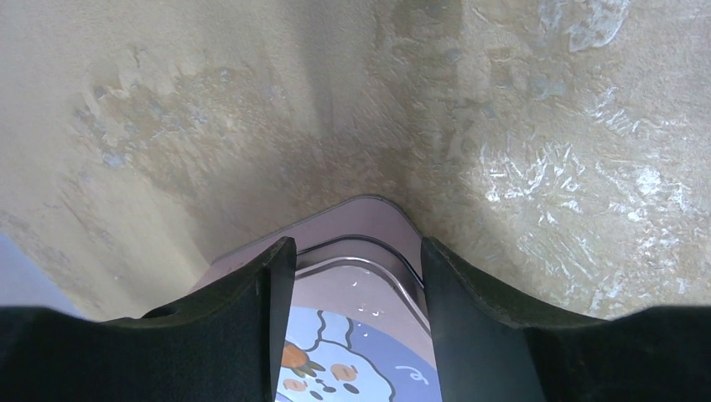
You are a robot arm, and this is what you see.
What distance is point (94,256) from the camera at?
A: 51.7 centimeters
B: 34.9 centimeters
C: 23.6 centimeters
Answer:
B
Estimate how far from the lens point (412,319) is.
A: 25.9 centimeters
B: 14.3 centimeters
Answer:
B
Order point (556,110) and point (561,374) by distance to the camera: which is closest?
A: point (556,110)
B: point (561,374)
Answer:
B
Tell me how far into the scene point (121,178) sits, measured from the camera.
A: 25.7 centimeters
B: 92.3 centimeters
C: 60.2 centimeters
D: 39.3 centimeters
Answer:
A
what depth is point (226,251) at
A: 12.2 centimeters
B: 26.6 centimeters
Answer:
B
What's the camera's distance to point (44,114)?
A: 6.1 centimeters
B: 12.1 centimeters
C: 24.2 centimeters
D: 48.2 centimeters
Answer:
C
